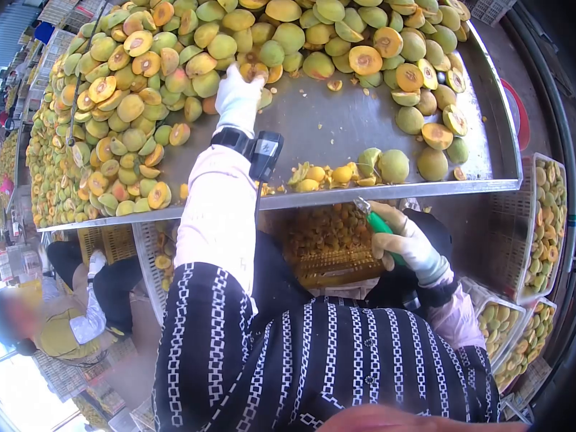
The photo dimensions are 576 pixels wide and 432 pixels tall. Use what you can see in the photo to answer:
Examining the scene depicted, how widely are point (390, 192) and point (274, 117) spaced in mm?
258

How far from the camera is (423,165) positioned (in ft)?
1.111

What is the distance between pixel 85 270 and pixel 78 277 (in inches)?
2.97

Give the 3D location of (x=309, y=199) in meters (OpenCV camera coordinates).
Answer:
(0.035, -0.026, 0.352)

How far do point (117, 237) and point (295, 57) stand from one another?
110.3 cm

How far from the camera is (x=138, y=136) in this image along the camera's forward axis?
395 millimetres

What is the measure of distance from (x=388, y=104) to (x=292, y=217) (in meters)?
0.519

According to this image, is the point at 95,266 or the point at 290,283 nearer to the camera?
the point at 290,283

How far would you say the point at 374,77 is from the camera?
13.27 inches

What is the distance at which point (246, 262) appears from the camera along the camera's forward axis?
243 mm

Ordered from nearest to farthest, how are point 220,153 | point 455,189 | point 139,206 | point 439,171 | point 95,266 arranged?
point 220,153 < point 455,189 < point 439,171 < point 139,206 < point 95,266

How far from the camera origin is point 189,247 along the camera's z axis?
0.215 meters

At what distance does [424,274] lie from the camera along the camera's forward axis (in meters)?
0.294

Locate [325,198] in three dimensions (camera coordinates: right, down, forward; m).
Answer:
(0.060, -0.028, 0.350)

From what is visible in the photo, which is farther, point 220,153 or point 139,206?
point 139,206

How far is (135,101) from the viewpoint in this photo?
0.331 metres

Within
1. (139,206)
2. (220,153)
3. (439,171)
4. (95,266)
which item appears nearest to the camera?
(220,153)

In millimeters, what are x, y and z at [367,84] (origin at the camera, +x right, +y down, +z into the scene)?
(159, -250, 351)

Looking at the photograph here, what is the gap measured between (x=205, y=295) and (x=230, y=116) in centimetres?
25.6

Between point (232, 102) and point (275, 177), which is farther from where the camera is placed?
point (275, 177)

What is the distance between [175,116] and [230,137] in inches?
12.31

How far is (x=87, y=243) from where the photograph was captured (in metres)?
0.901

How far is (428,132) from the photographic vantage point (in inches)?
12.59
